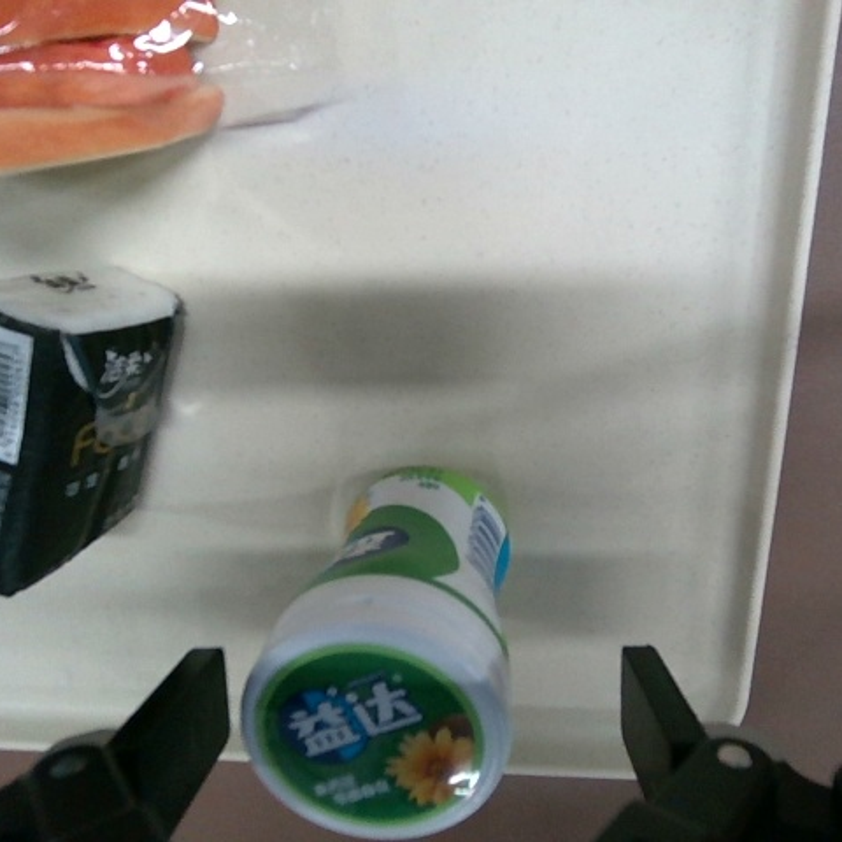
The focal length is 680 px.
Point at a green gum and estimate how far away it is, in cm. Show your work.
Position in the image: (381, 711)
Endpoints: (259, 655), (507, 653)
Size in the image = √((507 − 259)² + (655 − 653)²) = 248 px
Actual size ≈ 4.8 cm
Distance from the camera = focal length × actual size ÷ size in the image = 680 × 4.8 ÷ 248 = 13.2 cm
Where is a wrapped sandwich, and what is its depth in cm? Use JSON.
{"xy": [60, 79], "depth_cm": 13.2}
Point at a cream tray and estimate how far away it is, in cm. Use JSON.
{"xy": [607, 264], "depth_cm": 18.1}
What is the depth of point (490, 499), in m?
0.204
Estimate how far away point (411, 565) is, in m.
0.144
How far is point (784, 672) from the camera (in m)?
0.219
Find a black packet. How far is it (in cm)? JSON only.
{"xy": [46, 430], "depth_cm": 15.2}
